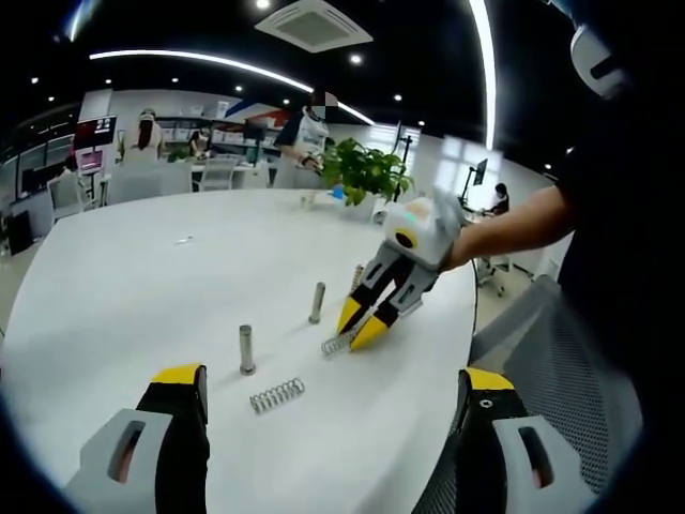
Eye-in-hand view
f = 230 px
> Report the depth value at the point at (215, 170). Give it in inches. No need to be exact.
Around 96 in.
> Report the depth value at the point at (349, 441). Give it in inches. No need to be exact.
Around 6 in.
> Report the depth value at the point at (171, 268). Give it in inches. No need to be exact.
Around 13 in.
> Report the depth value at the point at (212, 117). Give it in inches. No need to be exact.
Around 145 in.
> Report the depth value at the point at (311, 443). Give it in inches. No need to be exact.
Around 6 in.
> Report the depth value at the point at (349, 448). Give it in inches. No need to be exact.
Around 6 in.
